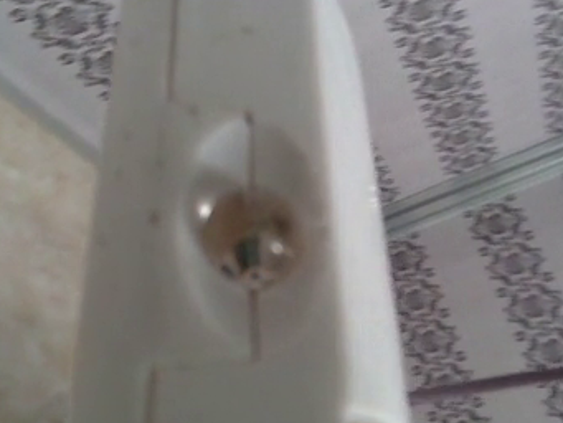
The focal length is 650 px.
(1) Distance of pixel 184,50 relative to pixel 545,40 in meters? Just the number.
Solution: 0.722
(2) quick check: pixel 403,22 or pixel 71,40 closer to cam?
Solution: pixel 71,40
(3) How far is it from pixel 71,40 over to pixel 512,270 in meters? Just the number.
Solution: 0.604
(4) What's the distance to pixel 545,40 from the camera position in meters? Just the number.
Solution: 0.704
(5) How far apart are pixel 17,339 and pixel 403,22 in real space, point to point in meters? Just the number.
Solution: 0.447
(6) Can you tell how far pixel 17,339 is from the camera in meters? Just the number.
Solution: 0.421
